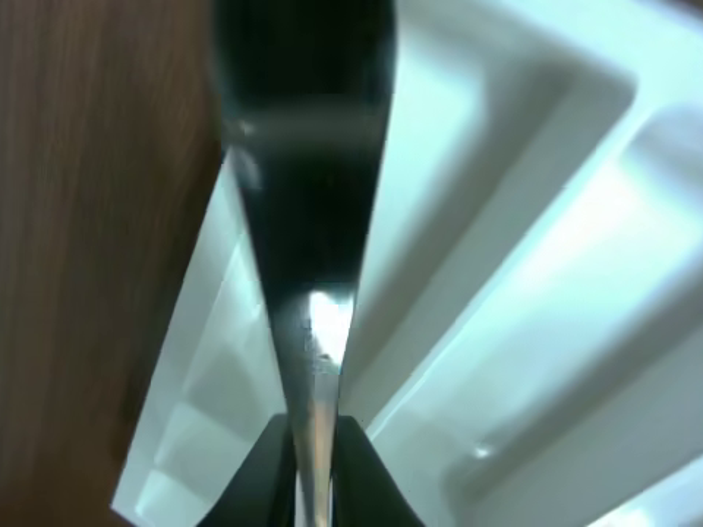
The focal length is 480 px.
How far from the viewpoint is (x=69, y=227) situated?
31.4 cm

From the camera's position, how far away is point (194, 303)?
0.238 m

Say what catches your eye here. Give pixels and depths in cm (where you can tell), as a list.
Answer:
- spoon (303, 220)
- tray (549, 191): 17.8 cm

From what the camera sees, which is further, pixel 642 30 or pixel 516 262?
pixel 516 262

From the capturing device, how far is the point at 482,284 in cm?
20.7

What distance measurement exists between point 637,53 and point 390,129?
103mm

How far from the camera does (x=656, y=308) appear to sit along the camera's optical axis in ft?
0.715

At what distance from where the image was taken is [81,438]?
43.5 cm

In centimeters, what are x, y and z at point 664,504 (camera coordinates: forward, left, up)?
(25.1, -15.6, -12.1)

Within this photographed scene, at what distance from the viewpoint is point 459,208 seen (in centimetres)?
22.3

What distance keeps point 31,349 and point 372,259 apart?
1.110ft

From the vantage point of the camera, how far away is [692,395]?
21.0cm

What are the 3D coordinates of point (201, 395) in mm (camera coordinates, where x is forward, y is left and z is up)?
(284, 92, -81)

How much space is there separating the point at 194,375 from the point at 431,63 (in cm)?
21.1

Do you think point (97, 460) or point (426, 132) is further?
point (97, 460)

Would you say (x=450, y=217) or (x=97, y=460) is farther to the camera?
(x=97, y=460)

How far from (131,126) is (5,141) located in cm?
11.2

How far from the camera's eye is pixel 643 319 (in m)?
0.222
